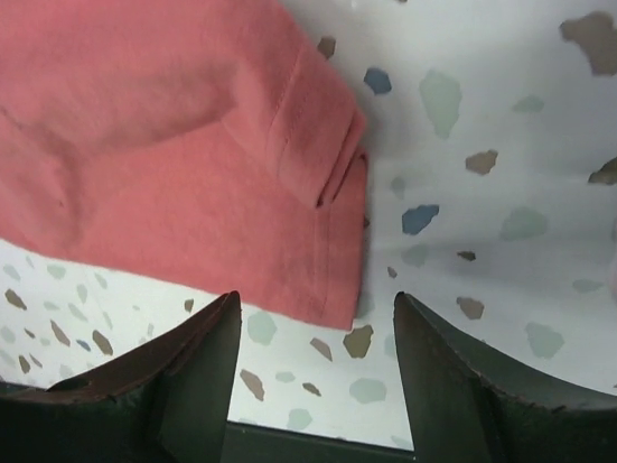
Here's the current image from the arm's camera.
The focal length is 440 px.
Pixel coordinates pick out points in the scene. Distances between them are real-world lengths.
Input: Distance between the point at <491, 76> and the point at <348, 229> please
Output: 2.8 in
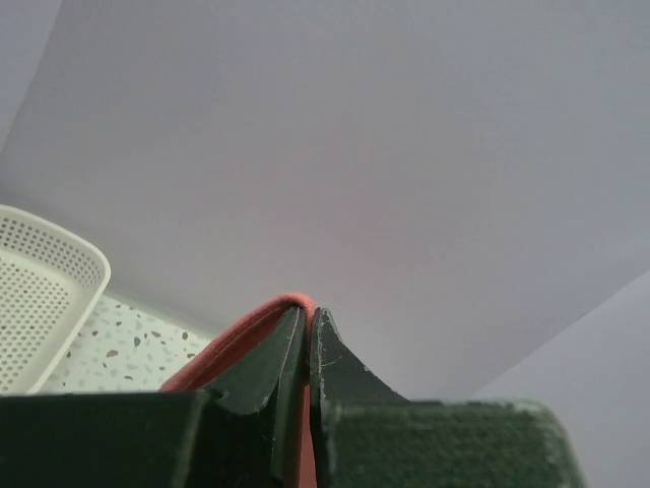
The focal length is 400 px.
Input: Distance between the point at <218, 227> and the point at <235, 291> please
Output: 6.1 in
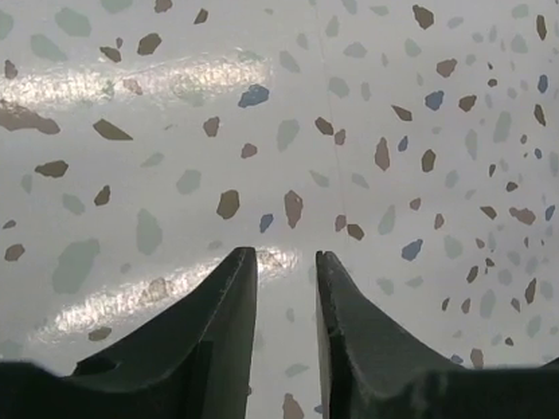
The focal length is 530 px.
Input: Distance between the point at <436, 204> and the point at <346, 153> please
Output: 3.2 in
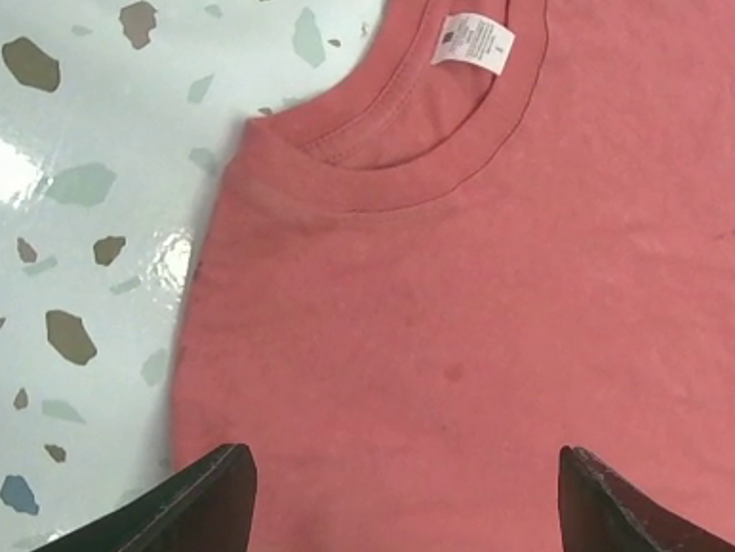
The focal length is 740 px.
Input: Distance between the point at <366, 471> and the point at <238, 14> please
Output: 7.3 in
